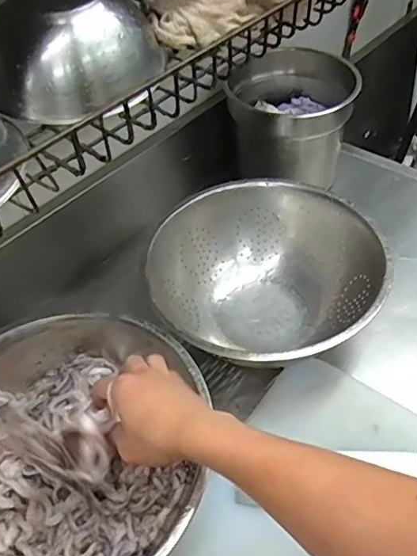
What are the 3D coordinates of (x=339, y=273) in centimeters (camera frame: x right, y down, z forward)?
(19.2, -0.6, 74.4)

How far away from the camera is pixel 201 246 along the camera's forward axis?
2.658 feet

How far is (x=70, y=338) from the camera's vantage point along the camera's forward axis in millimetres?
705

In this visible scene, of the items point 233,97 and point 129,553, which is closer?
point 129,553

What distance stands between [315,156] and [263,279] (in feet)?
0.82

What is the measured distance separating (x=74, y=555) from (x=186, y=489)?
12.4 centimetres

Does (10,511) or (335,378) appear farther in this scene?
(335,378)

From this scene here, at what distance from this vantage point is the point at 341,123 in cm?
88.7

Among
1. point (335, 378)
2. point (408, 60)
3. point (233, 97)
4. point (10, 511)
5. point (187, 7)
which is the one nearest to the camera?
point (187, 7)

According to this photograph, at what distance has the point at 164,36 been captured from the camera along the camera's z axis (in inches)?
19.36

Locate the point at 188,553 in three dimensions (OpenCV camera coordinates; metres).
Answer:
(-0.020, 0.290, 0.562)

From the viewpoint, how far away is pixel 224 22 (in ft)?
1.69

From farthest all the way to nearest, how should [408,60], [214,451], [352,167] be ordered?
[408,60] > [352,167] > [214,451]

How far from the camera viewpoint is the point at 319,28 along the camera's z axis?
1246 mm

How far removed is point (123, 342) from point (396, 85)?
125.6 centimetres

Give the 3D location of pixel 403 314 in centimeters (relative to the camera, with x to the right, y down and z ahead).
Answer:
(29.6, 5.5, 77.5)

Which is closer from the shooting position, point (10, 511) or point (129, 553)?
point (129, 553)

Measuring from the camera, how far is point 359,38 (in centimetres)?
155.2

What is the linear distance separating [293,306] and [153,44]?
45.0 cm

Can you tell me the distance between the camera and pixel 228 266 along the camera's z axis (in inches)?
32.85

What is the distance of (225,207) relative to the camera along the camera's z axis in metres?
0.81

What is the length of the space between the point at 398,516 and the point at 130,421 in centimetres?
23.3

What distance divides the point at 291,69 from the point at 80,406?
2.193 feet
